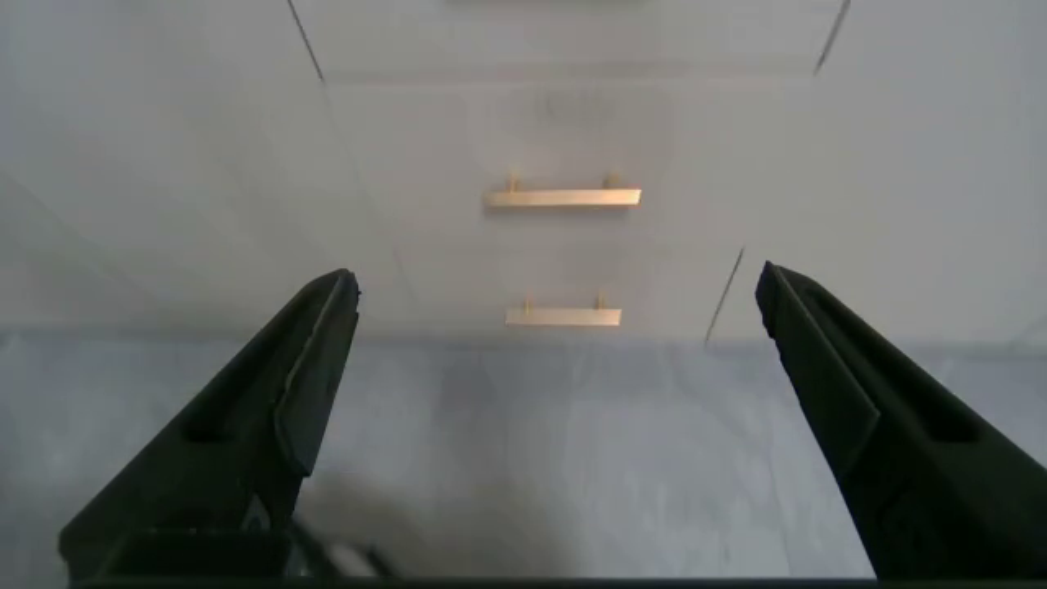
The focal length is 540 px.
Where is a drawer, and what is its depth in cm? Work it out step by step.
Pixel: (383, 41)
Endpoints: (310, 41), (825, 41)
Apparent size = 825 − 310 = 515 px
Real size ≈ 40.0 cm
Depth = focal length × real size / apparent size = 540 × 40.0 / 515 = 41.9 cm
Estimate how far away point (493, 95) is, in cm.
46.1
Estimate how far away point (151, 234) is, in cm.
65.3
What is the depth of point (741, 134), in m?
0.486
